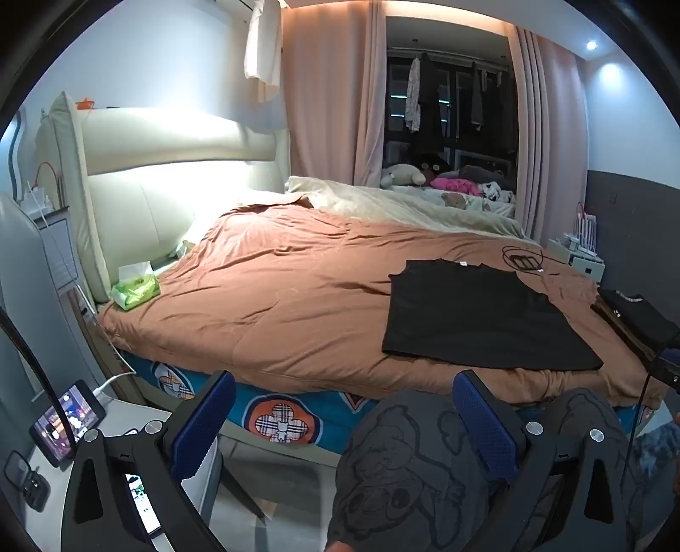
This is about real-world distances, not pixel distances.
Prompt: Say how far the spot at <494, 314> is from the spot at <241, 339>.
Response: 53.2 cm

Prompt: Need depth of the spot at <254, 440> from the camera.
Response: 53.8 cm

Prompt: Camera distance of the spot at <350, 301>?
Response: 57.7 cm

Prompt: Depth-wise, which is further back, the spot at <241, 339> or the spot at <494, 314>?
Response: The spot at <494, 314>

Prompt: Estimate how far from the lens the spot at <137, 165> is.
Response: 59.7 cm

